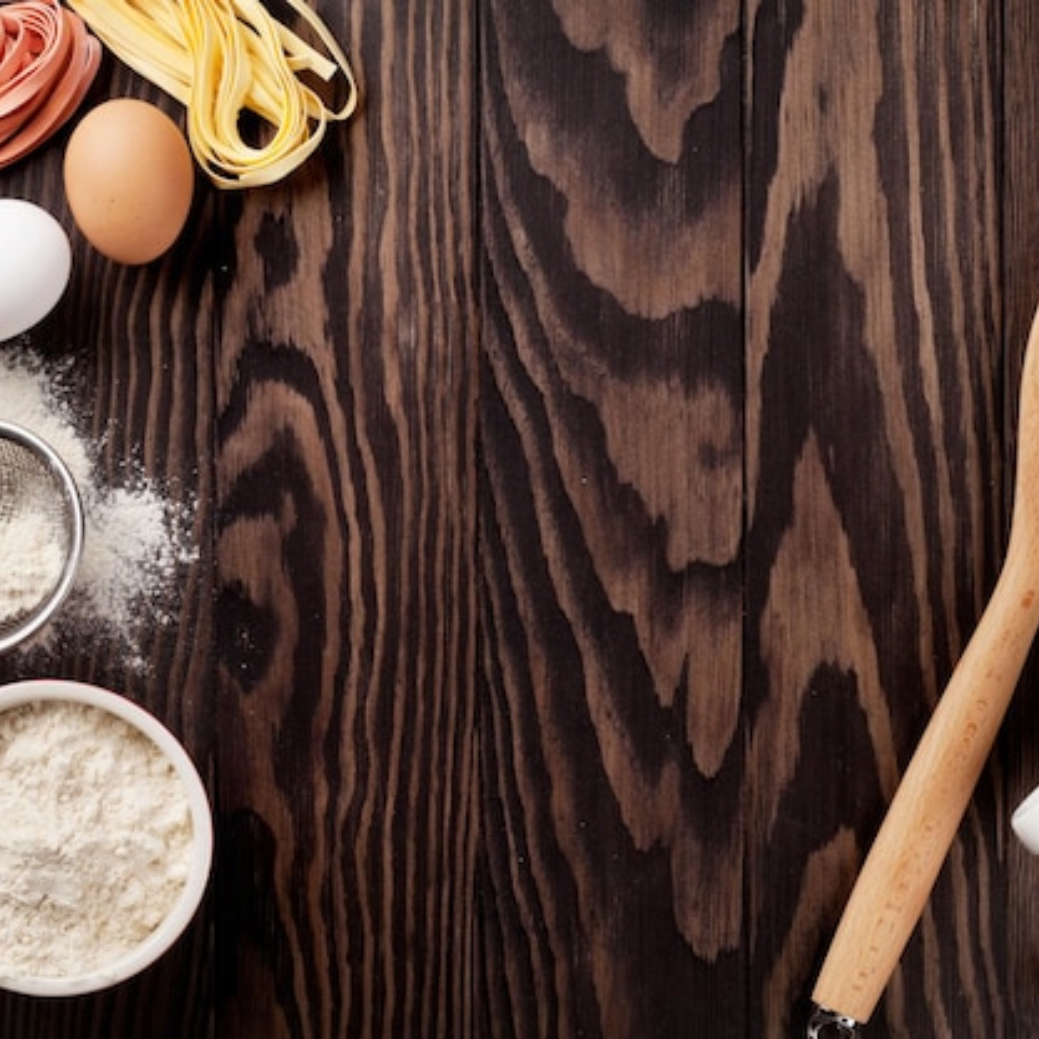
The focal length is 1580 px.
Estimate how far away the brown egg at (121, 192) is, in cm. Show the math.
Edges: (128, 97), (128, 266)
Physical span ≈ 7.3 cm
Apparent span = 266 - 97 = 169 px
Depth = focal length · physical span / apparent span = 1580 · 7.3 / 169 = 68.2 cm
